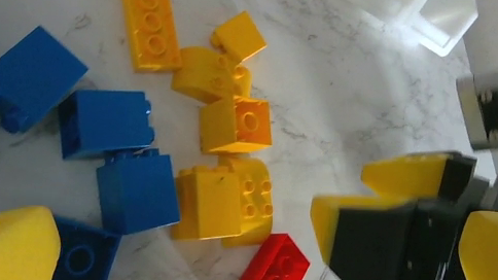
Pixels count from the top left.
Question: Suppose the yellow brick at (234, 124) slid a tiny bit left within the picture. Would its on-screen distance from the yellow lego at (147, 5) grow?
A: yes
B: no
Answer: B

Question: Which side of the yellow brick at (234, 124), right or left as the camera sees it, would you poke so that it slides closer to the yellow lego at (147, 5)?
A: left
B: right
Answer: B

